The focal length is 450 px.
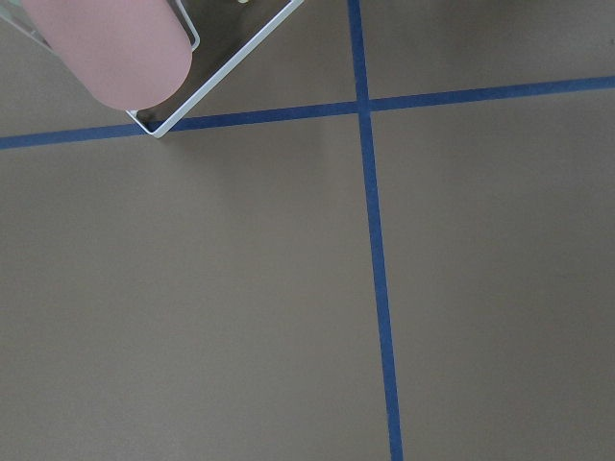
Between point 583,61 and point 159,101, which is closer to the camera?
point 159,101

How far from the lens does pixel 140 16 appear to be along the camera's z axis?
257mm

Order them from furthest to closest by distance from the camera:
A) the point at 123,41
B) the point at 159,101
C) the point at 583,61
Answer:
the point at 583,61, the point at 159,101, the point at 123,41

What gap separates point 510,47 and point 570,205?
13.5 cm

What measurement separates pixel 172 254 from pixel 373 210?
6.58 inches

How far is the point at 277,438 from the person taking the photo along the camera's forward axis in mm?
364

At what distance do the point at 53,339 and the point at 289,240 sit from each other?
0.212m

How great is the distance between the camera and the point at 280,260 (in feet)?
1.191

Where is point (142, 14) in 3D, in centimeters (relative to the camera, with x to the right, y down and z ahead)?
(-9.5, -12.6, 25.7)

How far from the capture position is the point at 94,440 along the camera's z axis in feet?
1.206

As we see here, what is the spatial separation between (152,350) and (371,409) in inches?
7.28

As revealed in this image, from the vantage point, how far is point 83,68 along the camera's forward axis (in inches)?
10.36

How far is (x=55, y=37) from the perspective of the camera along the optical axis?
0.242m

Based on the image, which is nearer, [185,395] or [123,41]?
[123,41]

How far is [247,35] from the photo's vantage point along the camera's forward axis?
14.23 inches

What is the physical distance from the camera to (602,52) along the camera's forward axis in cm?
35.5

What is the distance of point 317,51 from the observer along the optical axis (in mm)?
362

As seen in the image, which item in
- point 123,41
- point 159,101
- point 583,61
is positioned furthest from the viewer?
point 583,61

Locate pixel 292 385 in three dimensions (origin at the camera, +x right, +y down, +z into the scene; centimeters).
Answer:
(-1.2, 12.4, 36.3)

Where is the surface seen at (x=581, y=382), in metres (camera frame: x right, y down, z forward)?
(0.220, 0.120, 0.357)

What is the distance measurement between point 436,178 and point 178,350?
0.827 ft

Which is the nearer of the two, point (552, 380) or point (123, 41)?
point (123, 41)

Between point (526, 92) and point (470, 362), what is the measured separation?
8.71 inches
